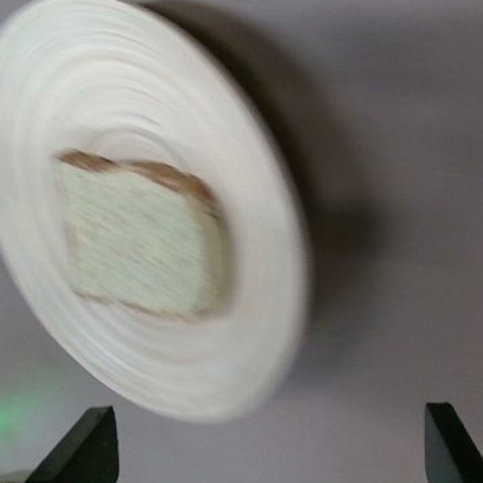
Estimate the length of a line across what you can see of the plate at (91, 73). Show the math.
Real span ≈ 29.6 cm
Opposite edges: (39, 1), (244, 412)
Span in pixels = √((244 − 39)² + (412 − 1)²) = 459 px
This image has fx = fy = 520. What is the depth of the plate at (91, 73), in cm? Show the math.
Distance from the camera = focal length × real span ÷ span in pixels = 520 × 29.6 ÷ 459 = 33.5 cm
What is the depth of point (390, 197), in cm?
29.6
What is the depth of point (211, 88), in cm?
28.6
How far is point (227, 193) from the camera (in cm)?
31.7
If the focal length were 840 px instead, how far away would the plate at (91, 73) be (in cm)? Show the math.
Distance from the camera = focal length × real span ÷ span in pixels = 840 × 29.6 ÷ 459 = 54.2 cm
